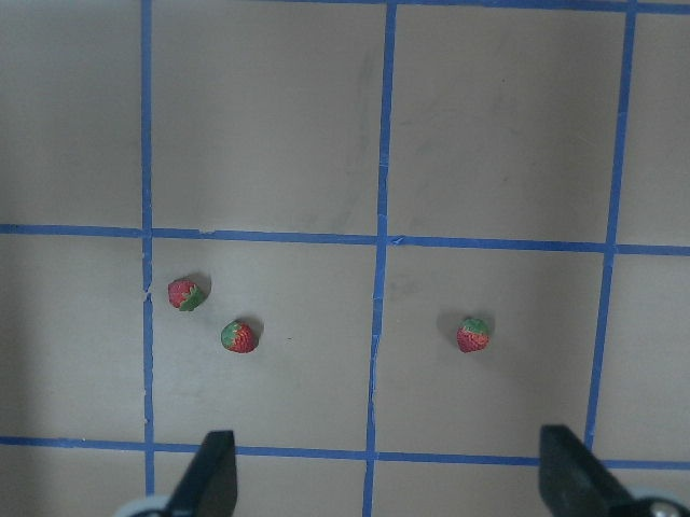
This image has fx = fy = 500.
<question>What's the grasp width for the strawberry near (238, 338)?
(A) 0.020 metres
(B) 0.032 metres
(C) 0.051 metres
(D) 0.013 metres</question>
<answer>B</answer>
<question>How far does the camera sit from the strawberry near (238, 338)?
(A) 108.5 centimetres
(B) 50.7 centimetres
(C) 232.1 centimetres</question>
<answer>B</answer>
